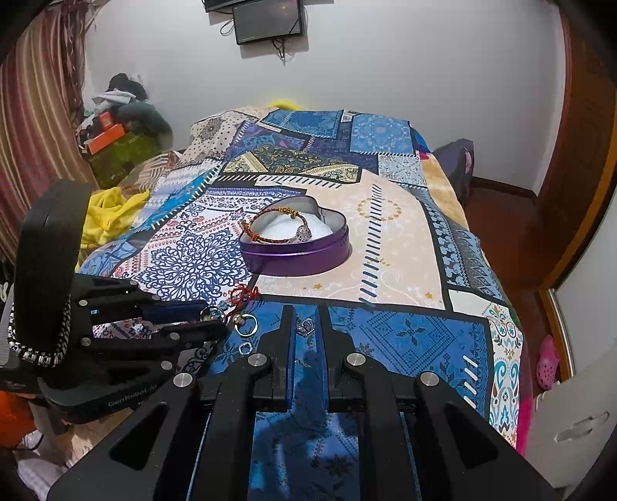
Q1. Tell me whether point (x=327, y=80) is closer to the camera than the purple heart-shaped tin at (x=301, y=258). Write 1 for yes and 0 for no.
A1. 0

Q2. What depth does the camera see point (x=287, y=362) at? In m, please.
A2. 0.078 meters.

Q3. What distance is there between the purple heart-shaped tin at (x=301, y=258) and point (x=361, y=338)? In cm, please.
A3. Straight line: 8.3 centimeters.

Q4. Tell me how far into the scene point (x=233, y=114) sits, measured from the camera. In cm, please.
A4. Roughly 65.0 centimeters.

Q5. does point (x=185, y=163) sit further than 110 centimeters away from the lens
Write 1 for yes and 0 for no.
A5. 0

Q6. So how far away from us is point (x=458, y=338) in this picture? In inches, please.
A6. 5.3 inches.

